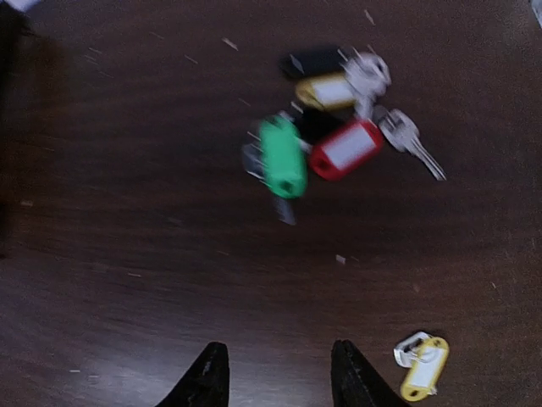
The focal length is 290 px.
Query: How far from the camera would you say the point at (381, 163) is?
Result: 18.9 centimetres
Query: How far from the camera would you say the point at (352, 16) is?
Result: 21.5 centimetres
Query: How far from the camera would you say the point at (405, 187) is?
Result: 18.4 centimetres
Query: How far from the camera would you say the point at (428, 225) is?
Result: 17.8 centimetres
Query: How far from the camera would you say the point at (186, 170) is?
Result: 20.2 centimetres
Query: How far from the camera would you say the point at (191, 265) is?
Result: 18.9 centimetres
